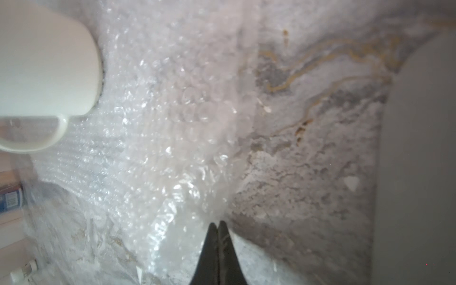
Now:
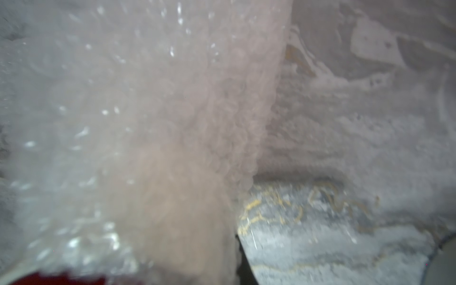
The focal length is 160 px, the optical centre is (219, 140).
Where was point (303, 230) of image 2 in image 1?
[212, 114]
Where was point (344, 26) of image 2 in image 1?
out of view
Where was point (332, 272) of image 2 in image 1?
[251, 163]
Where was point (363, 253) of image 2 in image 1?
[282, 123]
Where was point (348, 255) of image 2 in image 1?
[265, 133]
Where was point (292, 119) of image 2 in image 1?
out of view
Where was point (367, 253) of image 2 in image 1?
[287, 123]
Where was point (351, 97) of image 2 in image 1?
out of view
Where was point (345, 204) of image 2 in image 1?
[249, 60]
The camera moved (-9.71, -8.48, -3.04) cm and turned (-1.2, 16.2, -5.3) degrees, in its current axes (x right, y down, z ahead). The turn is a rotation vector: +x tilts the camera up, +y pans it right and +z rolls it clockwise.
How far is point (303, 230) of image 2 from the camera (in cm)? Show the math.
Match in image 1: (212, 114)
Lens distortion: small, but non-square pixels can throw off triangulation
Depth: about 12.6 cm
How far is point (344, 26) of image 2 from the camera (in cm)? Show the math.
Match in image 1: out of view, so can't triangulate
Depth: about 10.6 cm
